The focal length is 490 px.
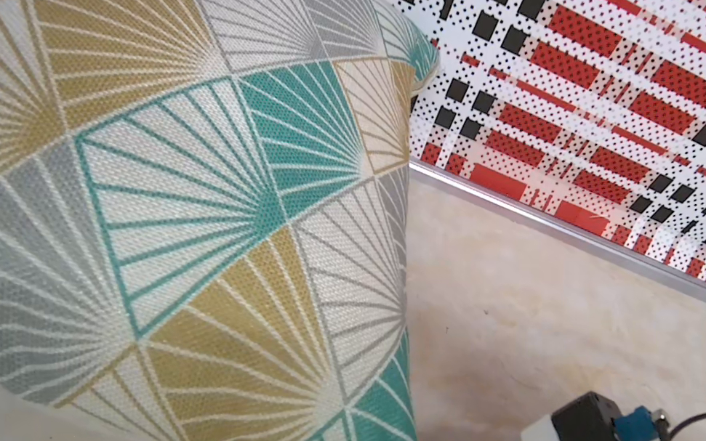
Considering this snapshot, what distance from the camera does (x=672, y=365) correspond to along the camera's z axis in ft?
1.449

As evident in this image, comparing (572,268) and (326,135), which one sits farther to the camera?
(572,268)

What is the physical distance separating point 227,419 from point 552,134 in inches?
18.19

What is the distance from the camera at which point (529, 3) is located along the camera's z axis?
0.456m

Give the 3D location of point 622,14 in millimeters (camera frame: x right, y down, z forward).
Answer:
(246, -175, 438)

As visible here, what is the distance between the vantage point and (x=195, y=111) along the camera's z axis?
0.746ft

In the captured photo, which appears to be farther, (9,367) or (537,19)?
(537,19)

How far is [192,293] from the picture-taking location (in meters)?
0.197

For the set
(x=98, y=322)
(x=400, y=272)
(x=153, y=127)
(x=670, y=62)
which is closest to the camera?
(x=98, y=322)

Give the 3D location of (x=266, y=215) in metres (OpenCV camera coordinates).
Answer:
(-0.034, -0.001, 0.216)

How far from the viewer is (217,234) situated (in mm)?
205

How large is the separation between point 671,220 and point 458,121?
0.293m

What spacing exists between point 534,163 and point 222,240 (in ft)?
1.470

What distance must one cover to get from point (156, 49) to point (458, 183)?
389 mm

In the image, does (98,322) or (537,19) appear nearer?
(98,322)

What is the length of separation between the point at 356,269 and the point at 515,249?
12.35 inches

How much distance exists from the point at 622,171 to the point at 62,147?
536mm

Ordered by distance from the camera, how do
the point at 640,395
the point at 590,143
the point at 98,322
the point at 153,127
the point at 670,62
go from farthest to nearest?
1. the point at 590,143
2. the point at 670,62
3. the point at 640,395
4. the point at 153,127
5. the point at 98,322

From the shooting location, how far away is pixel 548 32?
1.533 feet

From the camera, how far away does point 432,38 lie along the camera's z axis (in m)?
0.500

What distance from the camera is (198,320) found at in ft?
0.642

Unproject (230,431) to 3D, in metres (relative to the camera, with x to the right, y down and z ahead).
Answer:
(-0.048, 0.080, 0.199)

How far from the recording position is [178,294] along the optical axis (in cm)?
19.6
